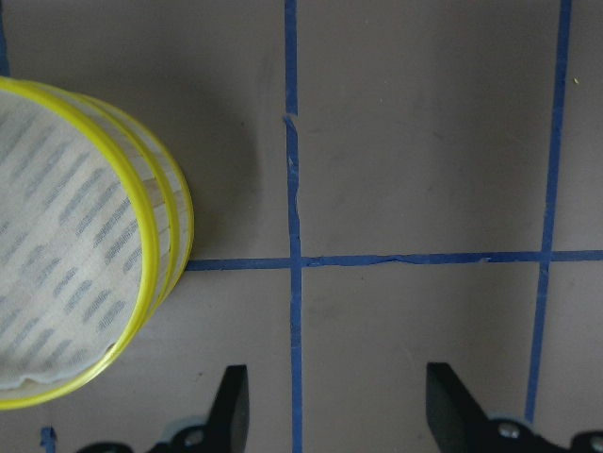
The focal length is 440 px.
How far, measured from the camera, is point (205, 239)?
1.300ft

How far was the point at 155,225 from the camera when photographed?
0.920 ft

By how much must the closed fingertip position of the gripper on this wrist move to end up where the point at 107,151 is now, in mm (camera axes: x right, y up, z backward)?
(-127, 102, -98)

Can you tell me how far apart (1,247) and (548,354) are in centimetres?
48.1

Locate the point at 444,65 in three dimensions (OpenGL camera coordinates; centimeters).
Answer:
(12.1, 13.8, -37.5)

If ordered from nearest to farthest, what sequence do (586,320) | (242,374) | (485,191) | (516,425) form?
(516,425), (242,374), (485,191), (586,320)

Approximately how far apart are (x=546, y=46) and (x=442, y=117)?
0.348ft

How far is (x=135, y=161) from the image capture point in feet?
0.93

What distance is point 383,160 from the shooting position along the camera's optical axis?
389 mm

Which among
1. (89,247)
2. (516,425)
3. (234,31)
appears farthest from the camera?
(234,31)

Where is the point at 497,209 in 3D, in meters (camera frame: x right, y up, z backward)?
(0.177, 0.016, -0.400)

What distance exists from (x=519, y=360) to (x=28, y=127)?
1.510ft

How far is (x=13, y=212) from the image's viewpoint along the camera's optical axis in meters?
0.30

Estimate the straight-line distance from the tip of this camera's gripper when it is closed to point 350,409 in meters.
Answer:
0.30

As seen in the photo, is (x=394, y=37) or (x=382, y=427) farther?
(x=382, y=427)

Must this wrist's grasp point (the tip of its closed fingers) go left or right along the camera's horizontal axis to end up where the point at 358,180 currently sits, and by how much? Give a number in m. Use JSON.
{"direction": "right", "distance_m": 0.037}

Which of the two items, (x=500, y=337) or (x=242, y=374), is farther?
(x=500, y=337)

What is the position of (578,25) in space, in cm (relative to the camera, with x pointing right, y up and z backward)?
(23.6, 17.2, -37.2)

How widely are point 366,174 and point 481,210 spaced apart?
0.11m

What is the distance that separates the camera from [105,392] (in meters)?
0.42

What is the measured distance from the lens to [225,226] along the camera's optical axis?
0.40 meters

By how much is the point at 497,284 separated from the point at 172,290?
0.998 feet

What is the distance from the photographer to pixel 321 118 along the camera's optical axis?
380 mm

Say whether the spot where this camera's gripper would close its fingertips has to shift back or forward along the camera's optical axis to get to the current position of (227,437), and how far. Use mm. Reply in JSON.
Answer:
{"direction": "back", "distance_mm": 46}

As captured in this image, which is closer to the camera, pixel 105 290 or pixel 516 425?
pixel 516 425

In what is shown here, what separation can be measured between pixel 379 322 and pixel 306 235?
109mm

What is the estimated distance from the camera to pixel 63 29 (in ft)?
1.18
